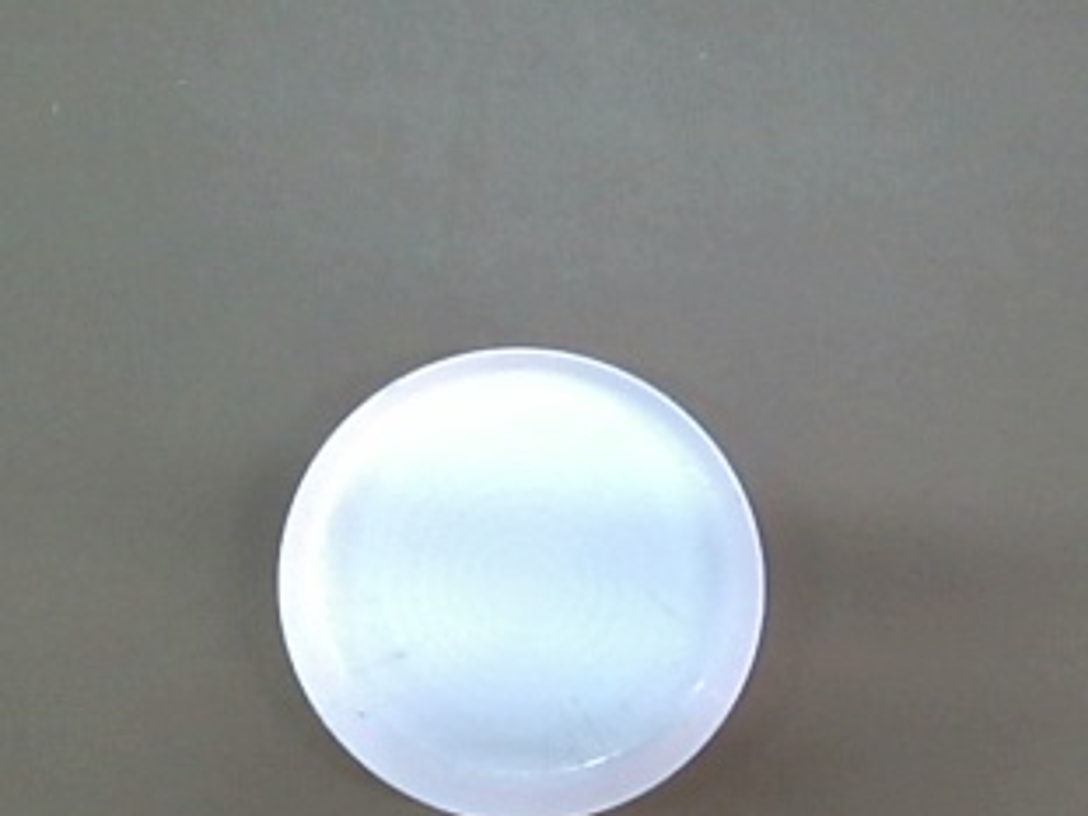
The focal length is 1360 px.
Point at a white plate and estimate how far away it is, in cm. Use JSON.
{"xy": [519, 544], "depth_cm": 52.9}
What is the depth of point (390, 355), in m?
0.517
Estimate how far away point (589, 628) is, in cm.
53.4
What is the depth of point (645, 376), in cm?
51.9
